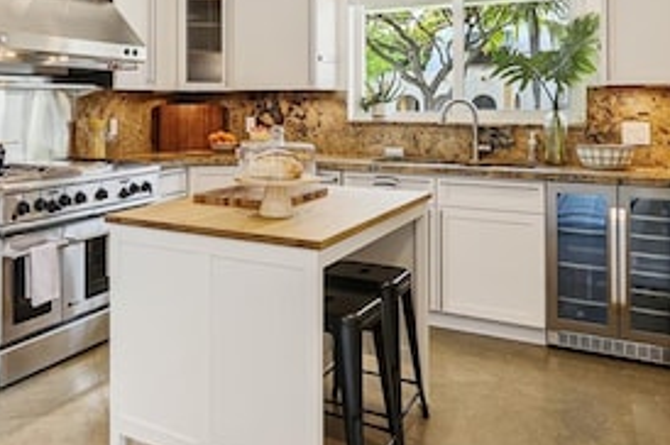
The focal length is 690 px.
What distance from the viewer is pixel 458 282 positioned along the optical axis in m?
4.21

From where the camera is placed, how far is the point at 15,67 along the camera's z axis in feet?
11.4

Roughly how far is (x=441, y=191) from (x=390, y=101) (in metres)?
1.05

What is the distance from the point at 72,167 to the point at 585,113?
3008mm

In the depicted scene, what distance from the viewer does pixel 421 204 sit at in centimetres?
282

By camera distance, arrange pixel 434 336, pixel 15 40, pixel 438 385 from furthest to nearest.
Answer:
pixel 434 336
pixel 438 385
pixel 15 40

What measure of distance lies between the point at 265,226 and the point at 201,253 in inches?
8.4

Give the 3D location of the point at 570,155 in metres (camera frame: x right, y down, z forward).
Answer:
(1.33, -0.44, 4.54)

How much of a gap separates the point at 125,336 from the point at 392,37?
3.30 metres

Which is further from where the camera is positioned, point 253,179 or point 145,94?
point 145,94

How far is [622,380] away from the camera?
3736 mm

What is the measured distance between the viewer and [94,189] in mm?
3399

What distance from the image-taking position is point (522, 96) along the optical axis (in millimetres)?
4615

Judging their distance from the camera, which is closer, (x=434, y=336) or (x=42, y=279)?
(x=42, y=279)

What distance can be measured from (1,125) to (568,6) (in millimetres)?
3464

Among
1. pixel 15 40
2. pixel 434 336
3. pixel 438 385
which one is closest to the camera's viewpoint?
pixel 15 40

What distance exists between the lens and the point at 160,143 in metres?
5.00

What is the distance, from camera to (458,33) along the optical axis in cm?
471

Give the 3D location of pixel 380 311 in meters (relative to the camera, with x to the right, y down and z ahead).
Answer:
(0.12, 0.28, 2.46)

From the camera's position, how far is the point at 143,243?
2.22 metres

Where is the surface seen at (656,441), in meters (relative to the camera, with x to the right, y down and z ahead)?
(1.12, 0.77, 3.10)

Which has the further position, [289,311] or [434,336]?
[434,336]

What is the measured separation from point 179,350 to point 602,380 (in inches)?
88.4
